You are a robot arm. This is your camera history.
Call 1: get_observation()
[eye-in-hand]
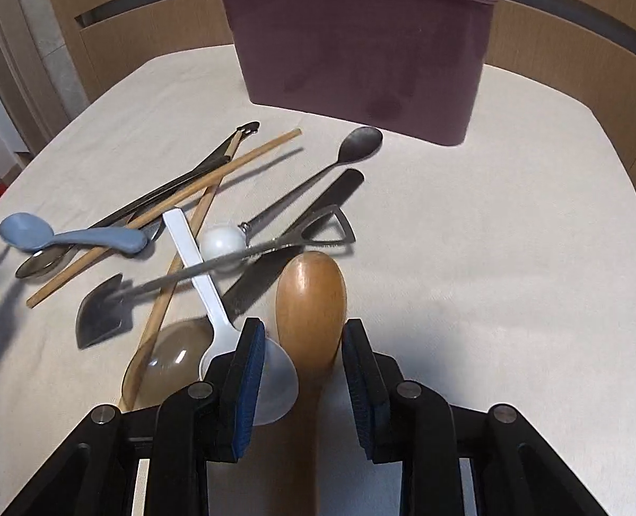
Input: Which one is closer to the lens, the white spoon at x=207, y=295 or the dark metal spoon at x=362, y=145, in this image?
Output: It looks like the white spoon is nearer.
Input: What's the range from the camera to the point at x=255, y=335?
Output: I'd estimate 0.107 m.
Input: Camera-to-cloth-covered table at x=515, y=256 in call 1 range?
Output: It's 0.146 m away.
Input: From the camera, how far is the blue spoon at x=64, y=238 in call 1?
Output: About 0.166 m.
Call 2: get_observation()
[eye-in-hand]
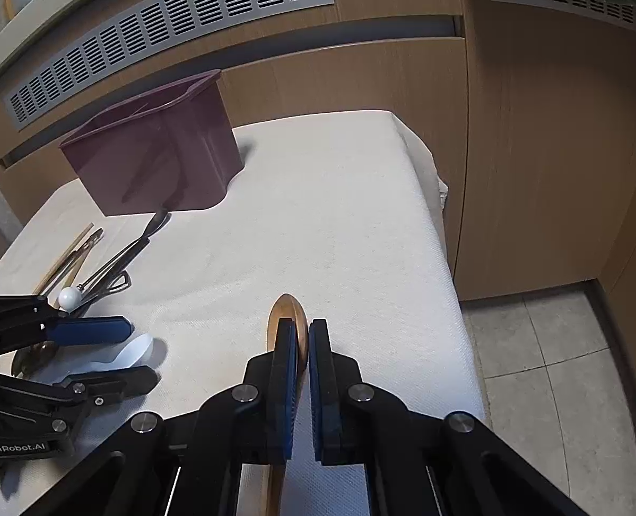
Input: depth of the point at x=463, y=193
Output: About 0.453 m from the camera.
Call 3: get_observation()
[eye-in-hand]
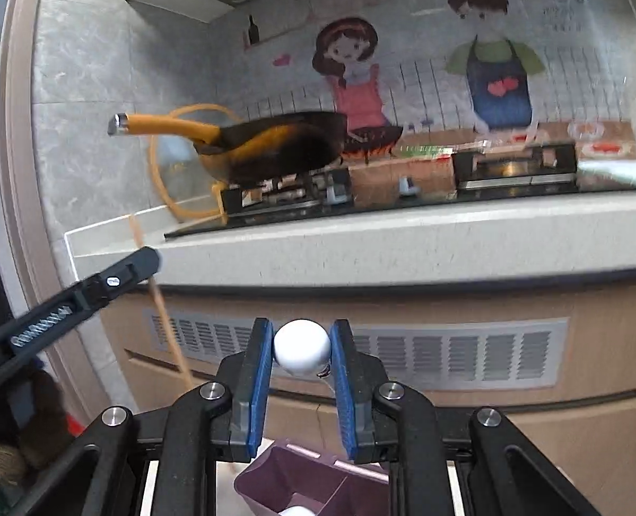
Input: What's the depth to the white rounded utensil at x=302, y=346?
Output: It's 0.108 m away.
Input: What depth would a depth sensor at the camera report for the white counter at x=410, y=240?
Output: 0.261 m from the camera.
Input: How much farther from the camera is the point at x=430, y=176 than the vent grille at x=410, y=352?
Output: Around 0.395 m deeper.
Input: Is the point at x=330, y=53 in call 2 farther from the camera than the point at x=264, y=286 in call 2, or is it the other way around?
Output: It would be the point at x=330, y=53 in call 2.
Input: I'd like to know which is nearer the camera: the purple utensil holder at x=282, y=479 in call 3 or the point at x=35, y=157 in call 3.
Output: The purple utensil holder at x=282, y=479 in call 3.
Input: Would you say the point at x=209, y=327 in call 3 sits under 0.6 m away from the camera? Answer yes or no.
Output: Yes
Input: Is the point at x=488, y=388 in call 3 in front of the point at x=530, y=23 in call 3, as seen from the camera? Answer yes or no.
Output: Yes
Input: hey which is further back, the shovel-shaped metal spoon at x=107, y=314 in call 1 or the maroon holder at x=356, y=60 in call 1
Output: My answer is the maroon holder.
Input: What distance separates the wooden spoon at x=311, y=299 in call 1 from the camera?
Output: 0.124 m or so.
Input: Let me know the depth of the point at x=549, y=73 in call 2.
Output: Somewhere near 0.302 m.
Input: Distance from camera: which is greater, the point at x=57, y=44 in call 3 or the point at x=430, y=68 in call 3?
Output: Looks like the point at x=430, y=68 in call 3.
